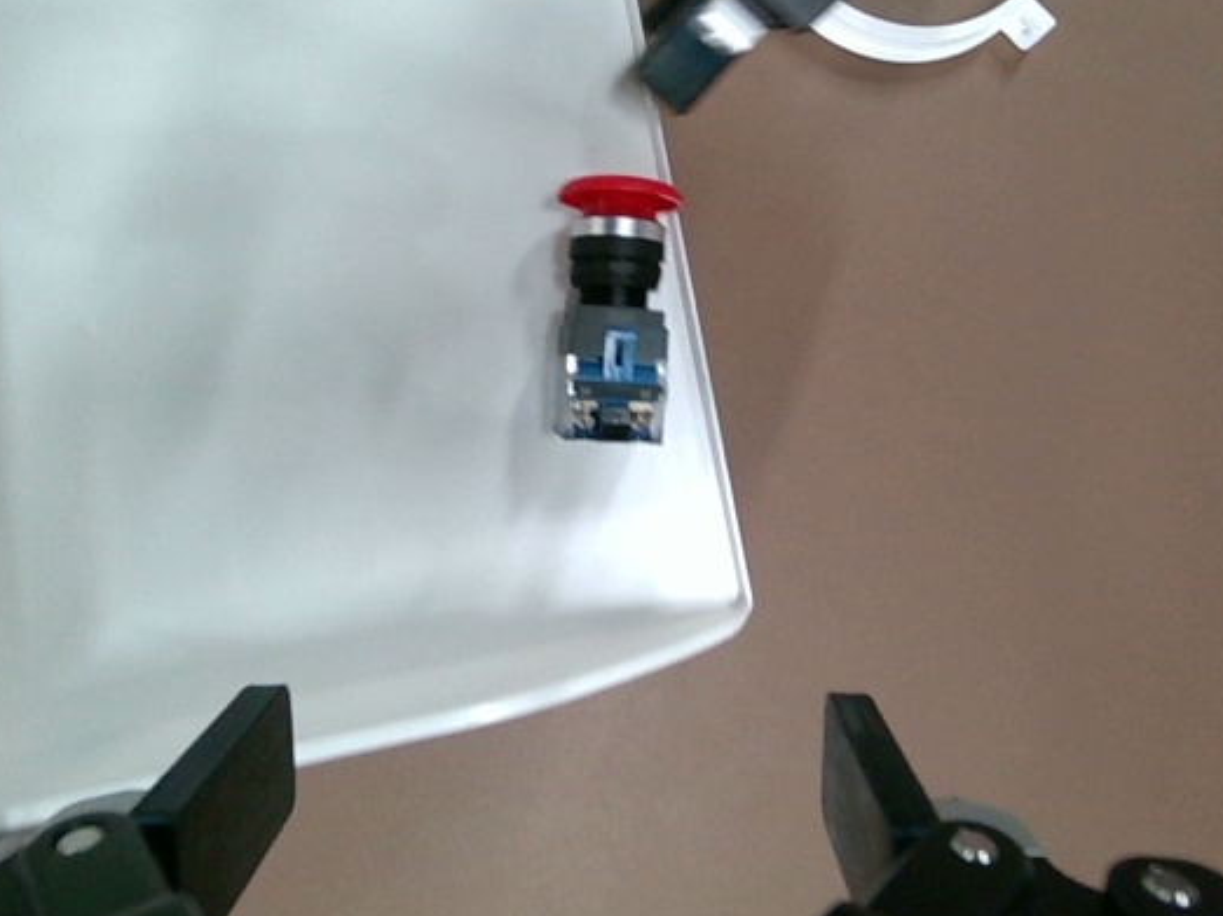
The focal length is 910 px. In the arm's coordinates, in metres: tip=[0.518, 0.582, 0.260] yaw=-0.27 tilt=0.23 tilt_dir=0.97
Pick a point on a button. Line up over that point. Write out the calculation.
Button: pixel (617, 324)
Where the gripper would land: (560, 615)
Offset right in the picture ≈ 0.017 m
Offset up in the picture ≈ 0.087 m
Picture right, in the arm's axes = (cos(yaw), sin(yaw)) = (cos(-0.27), sin(-0.27)) = (0.964, -0.267)
Picture up, in the arm's axes = (-sin(yaw), cos(yaw)) = (0.267, 0.964)
Move = offset right * picture right + offset up * picture up = 0.017 * (0.964, -0.267) + 0.087 * (0.267, 0.964) = (0.040, 0.079) m
Goal = tip + move = (0.518, 0.582) + (0.040, 0.079) = (0.558, 0.661) m
Distance to move = sqrt(0.040^2 + 0.079^2) = 0.089 m
Lined up already (within 0.02 m)? 0.089 >= 0.02, so no
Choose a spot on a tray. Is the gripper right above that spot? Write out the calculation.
Tray: pixel (223, 289)
Where the gripper would land: (560, 615)
Offset right in the picture ≈ -0.106 m
Offset up in the picture ≈ 0.103 m
Picture right, in the arm's axes = (cos(yaw), sin(yaw)) = (cos(-0.27), sin(-0.27)) = (0.964, -0.267)
Picture up, in the arm's axes = (-sin(yaw), cos(yaw)) = (0.267, 0.964)
Move = offset right * picture right + offset up * picture up = -0.106 * (0.964, -0.267) + 0.103 * (0.267, 0.964) = (-0.075, 0.128) m
Goal = tip + move = (0.518, 0.582) + (-0.075, 0.128) = (0.443, 0.710) m
Distance to move = sqrt((-0.075)^2 + 0.128^2) = 0.148 m
Lined up (within 0.02 m)? 0.148 >= 0.02, so no
